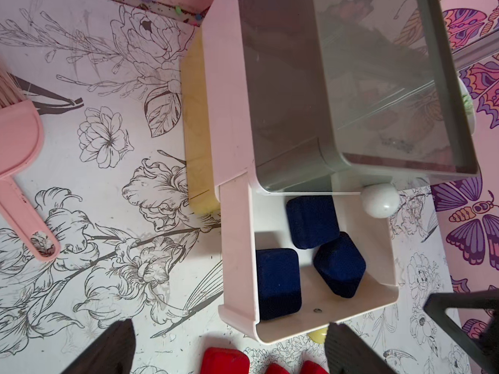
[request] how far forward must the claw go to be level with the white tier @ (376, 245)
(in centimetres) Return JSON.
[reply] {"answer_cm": 17.3}
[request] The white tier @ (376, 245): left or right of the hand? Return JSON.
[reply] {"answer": "right"}
